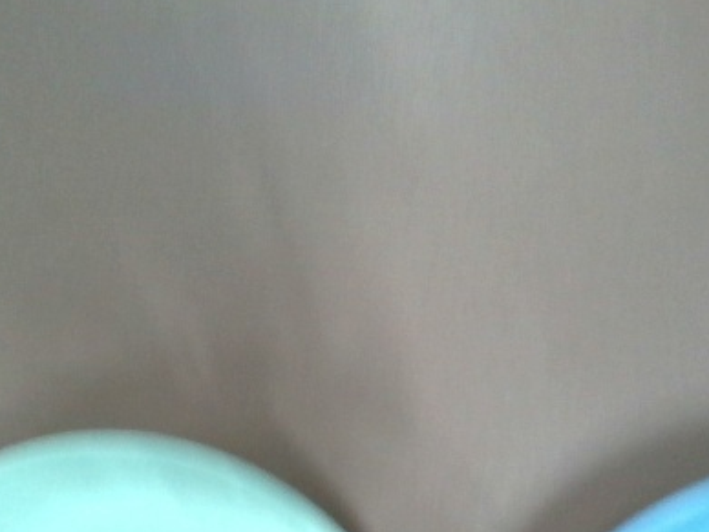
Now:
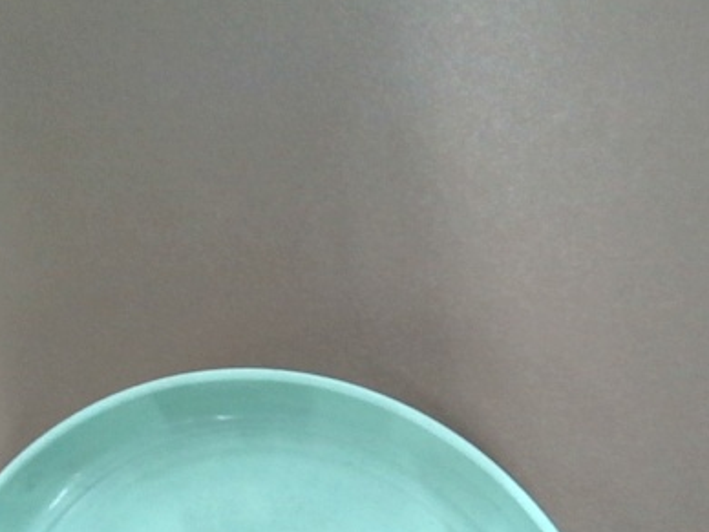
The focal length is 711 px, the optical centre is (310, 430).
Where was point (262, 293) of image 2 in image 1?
[80, 381]
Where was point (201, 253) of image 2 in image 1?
[18, 349]
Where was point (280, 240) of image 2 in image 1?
[87, 330]
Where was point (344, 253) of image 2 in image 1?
[146, 336]
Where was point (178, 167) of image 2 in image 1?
out of view
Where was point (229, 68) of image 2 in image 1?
[4, 161]
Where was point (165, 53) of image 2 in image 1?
out of view
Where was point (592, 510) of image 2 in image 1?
out of view
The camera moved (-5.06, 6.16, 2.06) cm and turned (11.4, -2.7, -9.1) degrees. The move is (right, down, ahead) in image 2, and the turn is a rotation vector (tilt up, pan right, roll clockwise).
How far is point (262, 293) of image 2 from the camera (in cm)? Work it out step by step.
Same point in image 1: (80, 381)
Lens distortion: small
Without the rotation = (80, 381) rotated by (-11.4, 2.7, 9.1) degrees = (115, 489)
Parallax in y = 489 - 293 = 196 px
Pixels from centre = 489 - 430 = 59 px
Depth = (focal length × move down - pixels from centre × move ahead) / parallax = (711 × 6.16 - 59 × 2.06) / 196 = (4379.76 - 121.54) / 196 = 4258.22 / 196 = 21.7 cm
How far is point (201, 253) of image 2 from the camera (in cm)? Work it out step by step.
Same point in image 1: (18, 349)
Lens distortion: small
Without the rotation = (18, 349) rotated by (-11.4, 2.7, 9.1) degrees = (64, 449)
Parallax in y = 449 - 253 = 196 px
Pixels from centre = 449 - 430 = 19 px
Depth = (focal length × move down - pixels from centre × move ahead) / parallax = (711 × 6.16 - 19 × 2.06) / 196 = (4379.76 - 39.14) / 196 = 4340.62 / 196 = 22.1 cm
